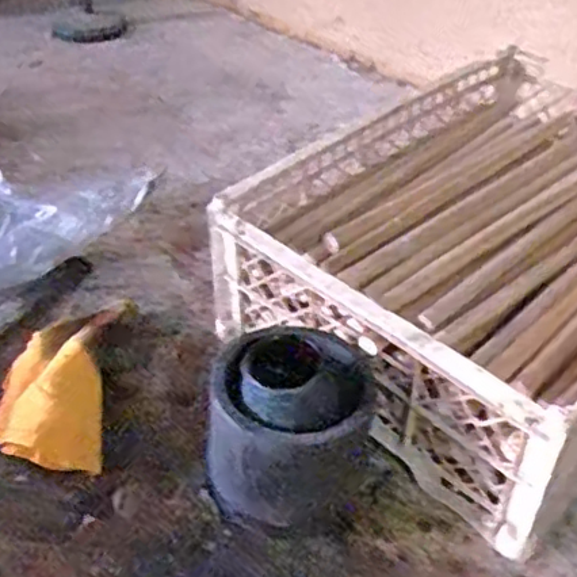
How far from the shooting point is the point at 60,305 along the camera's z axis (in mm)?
667

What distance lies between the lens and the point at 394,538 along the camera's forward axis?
0.502 meters

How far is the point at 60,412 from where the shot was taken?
20.63 inches

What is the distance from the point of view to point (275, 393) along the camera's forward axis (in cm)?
46.2

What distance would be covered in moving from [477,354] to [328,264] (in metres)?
0.125

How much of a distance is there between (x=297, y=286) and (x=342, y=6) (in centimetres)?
65.1

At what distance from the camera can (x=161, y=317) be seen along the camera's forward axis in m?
0.657

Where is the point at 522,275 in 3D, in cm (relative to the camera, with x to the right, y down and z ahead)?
(17.4, -1.0, 56.9)

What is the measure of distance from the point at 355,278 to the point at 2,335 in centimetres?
32.1

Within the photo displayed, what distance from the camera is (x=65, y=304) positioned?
66.5 cm

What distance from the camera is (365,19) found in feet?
3.448

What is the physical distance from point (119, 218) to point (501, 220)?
13.58 inches

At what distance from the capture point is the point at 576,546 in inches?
19.44

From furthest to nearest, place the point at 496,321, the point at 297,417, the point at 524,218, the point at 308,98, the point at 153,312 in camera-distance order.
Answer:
the point at 308,98
the point at 153,312
the point at 524,218
the point at 496,321
the point at 297,417

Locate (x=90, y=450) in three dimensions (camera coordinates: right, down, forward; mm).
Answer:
(-137, 112, 532)

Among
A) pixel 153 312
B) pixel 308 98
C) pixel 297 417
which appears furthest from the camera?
pixel 308 98

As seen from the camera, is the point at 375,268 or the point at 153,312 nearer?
the point at 375,268

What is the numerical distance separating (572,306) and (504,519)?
0.520 feet

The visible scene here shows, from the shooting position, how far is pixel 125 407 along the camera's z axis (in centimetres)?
57.1

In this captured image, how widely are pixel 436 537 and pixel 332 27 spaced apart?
79.3 cm

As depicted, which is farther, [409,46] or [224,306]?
[409,46]

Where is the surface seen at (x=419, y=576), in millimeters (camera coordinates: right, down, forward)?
(82, 181, 477)

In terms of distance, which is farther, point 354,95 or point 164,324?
point 354,95
